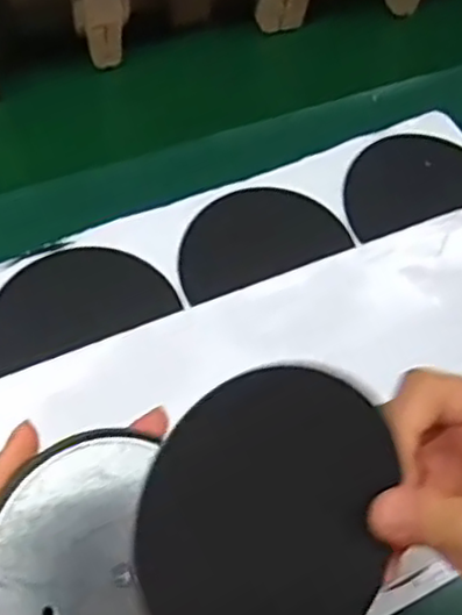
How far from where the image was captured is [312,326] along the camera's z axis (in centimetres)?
39.8

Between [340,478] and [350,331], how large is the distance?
160 millimetres

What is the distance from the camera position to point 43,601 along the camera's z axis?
0.256 metres

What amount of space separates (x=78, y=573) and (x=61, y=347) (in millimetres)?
141

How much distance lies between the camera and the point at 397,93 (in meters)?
0.540

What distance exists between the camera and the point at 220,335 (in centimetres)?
38.9

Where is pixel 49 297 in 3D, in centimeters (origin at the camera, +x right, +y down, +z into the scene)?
(-9.0, -0.5, 39.4)

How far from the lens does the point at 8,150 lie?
0.560 metres

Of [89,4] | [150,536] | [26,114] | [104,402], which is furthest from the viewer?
[26,114]

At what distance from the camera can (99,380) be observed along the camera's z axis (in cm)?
37.5

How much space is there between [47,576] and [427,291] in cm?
24.6

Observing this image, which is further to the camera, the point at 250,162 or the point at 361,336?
the point at 250,162

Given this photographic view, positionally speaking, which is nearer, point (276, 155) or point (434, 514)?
point (434, 514)

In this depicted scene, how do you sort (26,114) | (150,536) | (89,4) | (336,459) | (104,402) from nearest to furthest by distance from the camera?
(150,536) → (336,459) → (104,402) → (89,4) → (26,114)

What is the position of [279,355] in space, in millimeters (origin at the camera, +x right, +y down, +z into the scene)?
(25, 24, 389)

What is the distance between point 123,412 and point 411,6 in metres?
0.391

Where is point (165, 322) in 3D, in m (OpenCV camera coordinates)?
(-0.032, 0.008, 0.392)

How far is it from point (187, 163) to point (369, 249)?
210 millimetres

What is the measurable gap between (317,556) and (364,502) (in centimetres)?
2.3

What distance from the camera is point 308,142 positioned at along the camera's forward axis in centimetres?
56.4

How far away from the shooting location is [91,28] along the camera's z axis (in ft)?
1.642

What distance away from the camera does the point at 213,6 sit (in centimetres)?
55.7

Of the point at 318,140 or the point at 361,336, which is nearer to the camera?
the point at 361,336
